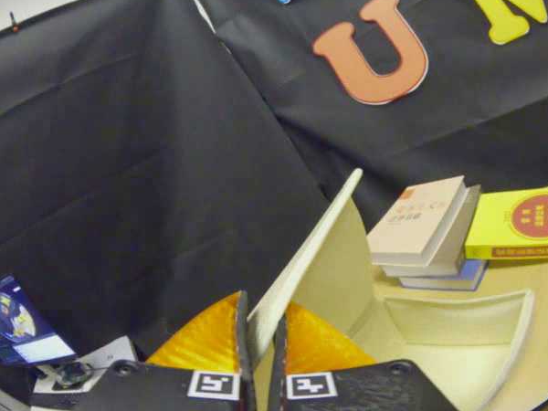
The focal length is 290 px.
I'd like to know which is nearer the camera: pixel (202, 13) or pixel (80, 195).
pixel (80, 195)

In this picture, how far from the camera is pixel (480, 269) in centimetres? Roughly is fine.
43

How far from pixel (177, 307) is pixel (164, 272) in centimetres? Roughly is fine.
15

